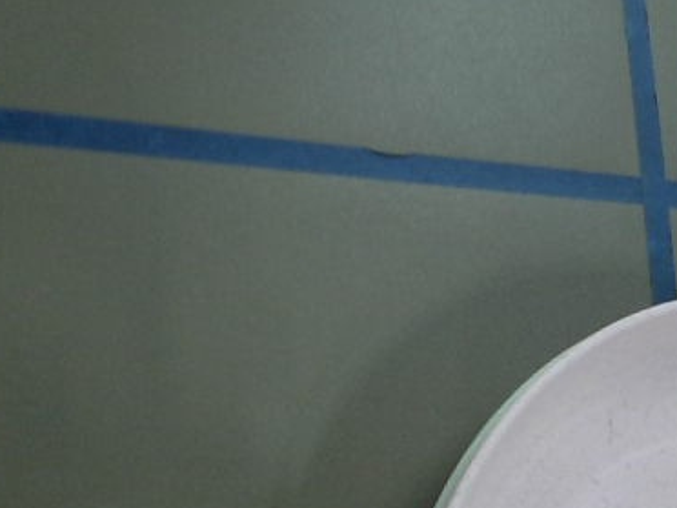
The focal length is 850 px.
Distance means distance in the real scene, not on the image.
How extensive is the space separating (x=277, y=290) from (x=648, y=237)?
0.420 feet

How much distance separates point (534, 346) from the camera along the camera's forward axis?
25.9cm

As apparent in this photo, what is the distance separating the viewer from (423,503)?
0.238m

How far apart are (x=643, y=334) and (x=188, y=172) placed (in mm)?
138

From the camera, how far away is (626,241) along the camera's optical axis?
0.278 metres

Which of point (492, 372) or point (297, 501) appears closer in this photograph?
point (297, 501)

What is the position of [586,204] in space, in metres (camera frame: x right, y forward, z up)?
(0.083, 0.279, 0.016)

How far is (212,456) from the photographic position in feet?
0.752

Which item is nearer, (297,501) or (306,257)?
(297,501)

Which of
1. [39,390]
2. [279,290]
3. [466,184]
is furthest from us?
[466,184]

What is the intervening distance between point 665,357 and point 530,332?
0.041 meters

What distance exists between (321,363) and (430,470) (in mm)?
44

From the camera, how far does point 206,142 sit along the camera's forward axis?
0.255 metres

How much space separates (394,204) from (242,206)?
47 mm

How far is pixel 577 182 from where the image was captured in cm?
28.1

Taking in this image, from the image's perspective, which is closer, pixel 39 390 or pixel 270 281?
pixel 39 390

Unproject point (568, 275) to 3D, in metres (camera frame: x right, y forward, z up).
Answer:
(0.074, 0.270, -0.007)

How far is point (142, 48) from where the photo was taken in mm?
260

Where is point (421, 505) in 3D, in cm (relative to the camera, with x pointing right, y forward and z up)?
(2.4, 23.7, -7.2)

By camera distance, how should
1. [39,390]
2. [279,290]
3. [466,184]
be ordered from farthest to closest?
1. [466,184]
2. [279,290]
3. [39,390]

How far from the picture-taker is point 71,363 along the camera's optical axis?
0.748 feet

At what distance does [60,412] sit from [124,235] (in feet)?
0.168

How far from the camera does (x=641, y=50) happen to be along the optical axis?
0.993ft
